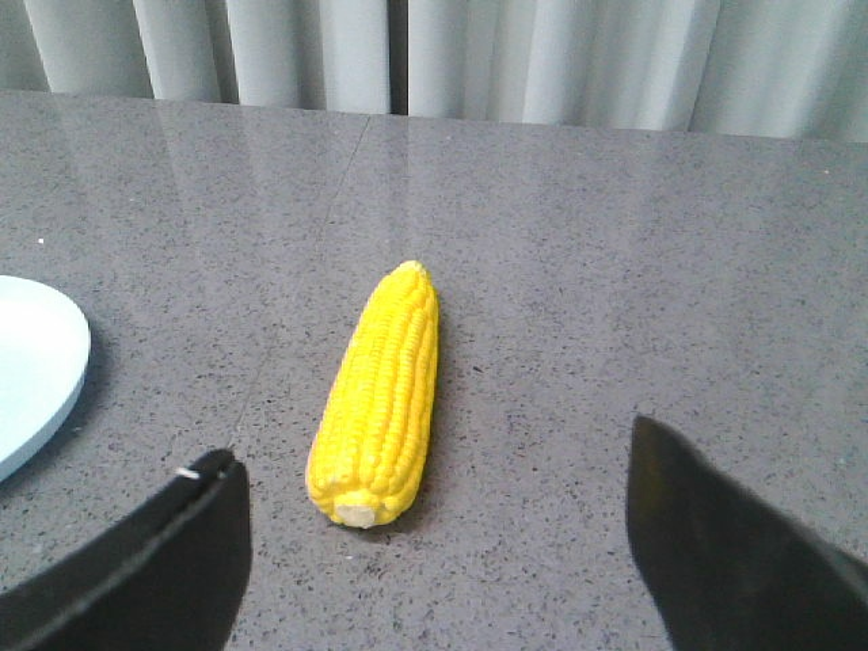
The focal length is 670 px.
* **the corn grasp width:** 4.8 cm
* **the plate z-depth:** 39.0 cm
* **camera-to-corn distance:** 28.3 cm
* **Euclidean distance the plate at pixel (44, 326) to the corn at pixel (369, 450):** 23.0 cm
